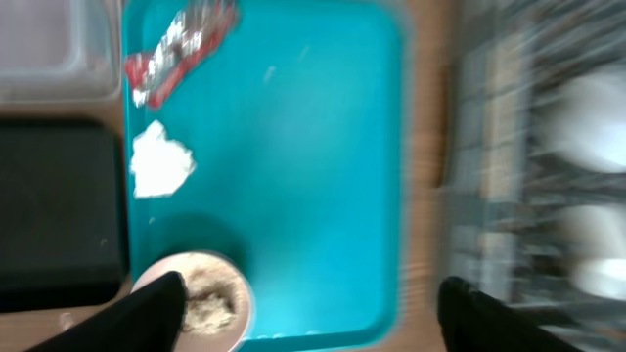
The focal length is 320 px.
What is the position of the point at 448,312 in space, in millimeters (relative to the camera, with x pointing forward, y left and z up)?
(94, -40, -40)

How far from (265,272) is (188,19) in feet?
0.90

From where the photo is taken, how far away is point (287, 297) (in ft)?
1.23

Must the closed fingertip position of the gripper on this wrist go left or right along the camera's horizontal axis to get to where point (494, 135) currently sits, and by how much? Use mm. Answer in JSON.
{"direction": "right", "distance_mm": 180}

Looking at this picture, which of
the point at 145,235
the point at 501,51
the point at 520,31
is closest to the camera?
the point at 520,31

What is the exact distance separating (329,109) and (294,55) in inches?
2.73

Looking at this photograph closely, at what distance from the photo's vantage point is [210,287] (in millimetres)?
341

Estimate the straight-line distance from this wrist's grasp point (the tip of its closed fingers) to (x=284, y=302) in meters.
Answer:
0.30

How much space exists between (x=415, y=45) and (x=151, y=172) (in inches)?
12.70

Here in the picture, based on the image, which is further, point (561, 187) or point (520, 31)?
point (561, 187)

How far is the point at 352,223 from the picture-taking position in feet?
1.24

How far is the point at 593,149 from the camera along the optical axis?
30.7cm

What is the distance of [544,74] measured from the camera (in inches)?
14.82

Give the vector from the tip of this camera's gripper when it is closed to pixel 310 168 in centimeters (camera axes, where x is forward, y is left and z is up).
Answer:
(26.8, 0.3, 4.3)

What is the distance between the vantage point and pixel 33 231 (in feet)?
1.08

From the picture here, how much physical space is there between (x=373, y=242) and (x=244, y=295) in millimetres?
160

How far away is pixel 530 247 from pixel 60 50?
570 millimetres

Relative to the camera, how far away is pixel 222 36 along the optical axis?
0.33m

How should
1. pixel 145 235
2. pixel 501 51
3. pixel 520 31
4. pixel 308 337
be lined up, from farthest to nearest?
1. pixel 308 337
2. pixel 145 235
3. pixel 501 51
4. pixel 520 31

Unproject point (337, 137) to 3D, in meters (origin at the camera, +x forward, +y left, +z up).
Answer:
(0.365, -0.028, 0.045)

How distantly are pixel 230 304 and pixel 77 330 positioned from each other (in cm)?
30.0

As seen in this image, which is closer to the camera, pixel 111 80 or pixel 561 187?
pixel 111 80

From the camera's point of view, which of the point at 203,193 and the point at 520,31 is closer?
the point at 520,31

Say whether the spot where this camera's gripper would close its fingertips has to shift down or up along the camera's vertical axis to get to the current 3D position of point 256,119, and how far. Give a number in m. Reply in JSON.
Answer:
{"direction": "up", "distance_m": 0.097}

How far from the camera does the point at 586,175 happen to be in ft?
1.27

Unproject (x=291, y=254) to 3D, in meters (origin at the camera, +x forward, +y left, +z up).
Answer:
(0.371, 0.026, -0.091)

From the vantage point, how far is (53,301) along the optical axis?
337mm
